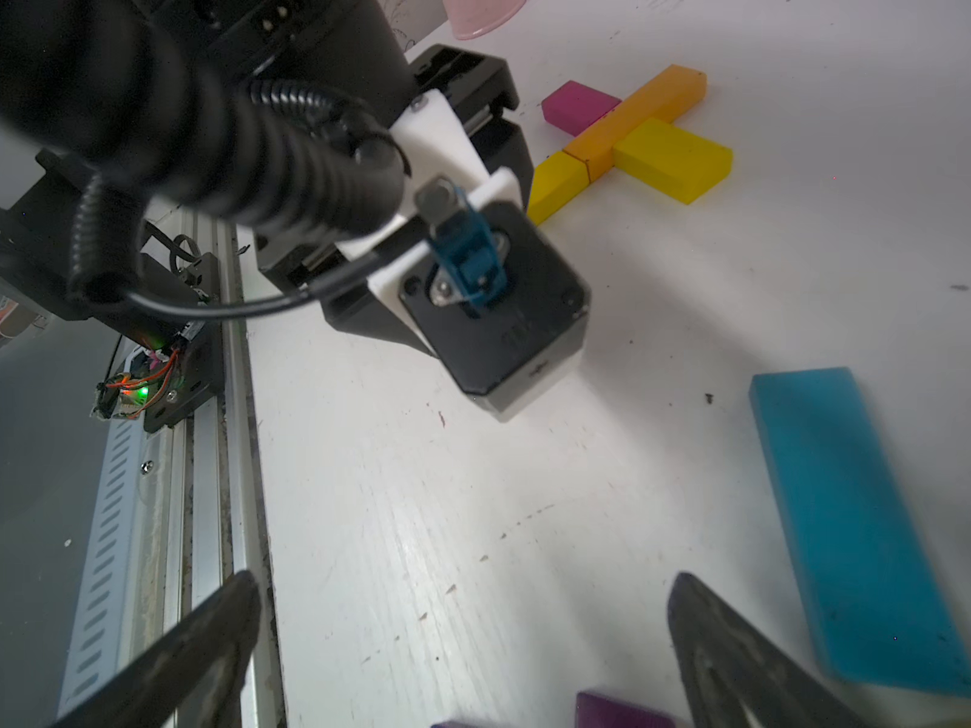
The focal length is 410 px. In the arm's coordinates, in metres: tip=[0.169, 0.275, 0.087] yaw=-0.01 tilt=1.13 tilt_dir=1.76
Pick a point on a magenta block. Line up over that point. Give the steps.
Magenta block: pixel (580, 107)
Where the gripper would land: (538, 628)
Gap right in the picture ≈ 0.071 m
Gap up in the picture ≈ 0.298 m
Picture right, in the arm's axes = (cos(yaw), sin(yaw)) = (cos(-0.01), sin(-0.01)) = (1.000, -0.010)
Picture up, in the arm's axes = (-sin(yaw), cos(yaw)) = (0.010, 1.000)
Move = gap right * picture right + gap up * picture up = 0.071 * (1.000, -0.010) + 0.298 * (0.010, 1.000) = (0.074, 0.297) m
New position = tip + move = (0.169, 0.275) + (0.074, 0.297) = (0.243, 0.572) m
Distance to move = sqrt(0.074^2 + 0.297^2) = 0.306 m
Lined up before moving (within 0.02 m)? 0.306 >= 0.02, so no
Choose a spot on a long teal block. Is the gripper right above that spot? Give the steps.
Long teal block: pixel (852, 529)
Where the gripper would land: (538, 628)
Gap right in the picture ≈ 0.104 m
Gap up in the picture ≈ 0.020 m
Picture right, in the arm's axes = (cos(yaw), sin(yaw)) = (cos(-0.01), sin(-0.01)) = (1.000, -0.010)
Picture up, in the arm's axes = (-sin(yaw), cos(yaw)) = (0.010, 1.000)
Move = gap right * picture right + gap up * picture up = 0.104 * (1.000, -0.010) + 0.020 * (0.010, 1.000) = (0.104, 0.019) m
New position = tip + move = (0.169, 0.275) + (0.104, 0.019) = (0.273, 0.294) m
Distance to move = sqrt(0.104^2 + 0.019^2) = 0.106 m
Lined up (within 0.02 m)? 0.106 >= 0.02, so no
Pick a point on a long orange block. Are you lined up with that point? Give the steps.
Long orange block: pixel (638, 113)
Where the gripper would land: (538, 628)
Gap right in the picture ≈ 0.100 m
Gap up in the picture ≈ 0.261 m
Picture right, in the arm's axes = (cos(yaw), sin(yaw)) = (cos(-0.01), sin(-0.01)) = (1.000, -0.010)
Picture up, in the arm's axes = (-sin(yaw), cos(yaw)) = (0.010, 1.000)
Move = gap right * picture right + gap up * picture up = 0.100 * (1.000, -0.010) + 0.261 * (0.010, 1.000) = (0.103, 0.260) m
New position = tip + move = (0.169, 0.275) + (0.103, 0.260) = (0.272, 0.535) m
Distance to move = sqrt(0.103^2 + 0.260^2) = 0.280 m
Lined up (within 0.02 m)? 0.280 >= 0.02, so no
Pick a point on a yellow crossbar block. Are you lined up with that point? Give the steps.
Yellow crossbar block: pixel (673, 161)
Where the gripper would land: (538, 628)
Gap right in the picture ≈ 0.106 m
Gap up in the picture ≈ 0.207 m
Picture right, in the arm's axes = (cos(yaw), sin(yaw)) = (cos(-0.01), sin(-0.01)) = (1.000, -0.010)
Picture up, in the arm's axes = (-sin(yaw), cos(yaw)) = (0.010, 1.000)
Move = gap right * picture right + gap up * picture up = 0.106 * (1.000, -0.010) + 0.207 * (0.010, 1.000) = (0.108, 0.206) m
New position = tip + move = (0.169, 0.275) + (0.108, 0.206) = (0.277, 0.481) m
Distance to move = sqrt(0.108^2 + 0.206^2) = 0.233 m
Lined up (within 0.02 m)? 0.233 >= 0.02, so no
